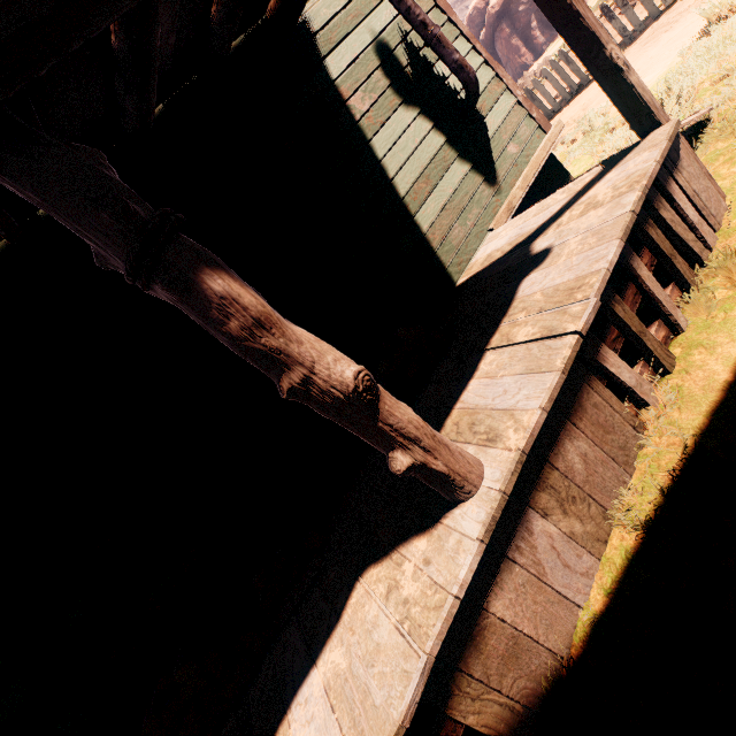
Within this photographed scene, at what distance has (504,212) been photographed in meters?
4.43

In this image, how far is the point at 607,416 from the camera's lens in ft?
7.22

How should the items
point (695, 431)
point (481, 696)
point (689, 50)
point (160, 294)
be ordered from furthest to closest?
point (689, 50)
point (695, 431)
point (481, 696)
point (160, 294)

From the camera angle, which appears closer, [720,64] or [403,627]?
[403,627]

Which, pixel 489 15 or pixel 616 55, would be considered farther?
pixel 489 15

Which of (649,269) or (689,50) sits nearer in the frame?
(649,269)

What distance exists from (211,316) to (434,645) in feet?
5.44

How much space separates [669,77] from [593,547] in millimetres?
6297

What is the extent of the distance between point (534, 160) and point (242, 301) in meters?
4.80

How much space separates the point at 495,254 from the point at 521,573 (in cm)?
300

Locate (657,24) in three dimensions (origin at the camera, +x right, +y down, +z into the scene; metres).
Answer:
(5.73, -6.80, 7.29)

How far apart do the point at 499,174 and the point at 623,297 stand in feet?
9.67

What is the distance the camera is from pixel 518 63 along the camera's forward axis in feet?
68.6

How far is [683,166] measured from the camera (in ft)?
9.05

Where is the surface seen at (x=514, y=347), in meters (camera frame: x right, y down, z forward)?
(0.98, -0.13, 2.45)

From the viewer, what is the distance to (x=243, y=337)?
59.9 inches

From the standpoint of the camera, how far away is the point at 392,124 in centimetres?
407

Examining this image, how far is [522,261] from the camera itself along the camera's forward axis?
125 inches

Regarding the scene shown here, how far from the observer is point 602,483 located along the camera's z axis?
213 cm

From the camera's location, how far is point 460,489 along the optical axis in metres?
1.86

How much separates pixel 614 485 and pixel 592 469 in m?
0.20

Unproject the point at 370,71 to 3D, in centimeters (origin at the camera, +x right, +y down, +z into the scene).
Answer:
(3, -323, 401)

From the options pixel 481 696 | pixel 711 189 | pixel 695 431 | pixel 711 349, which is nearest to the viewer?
pixel 481 696
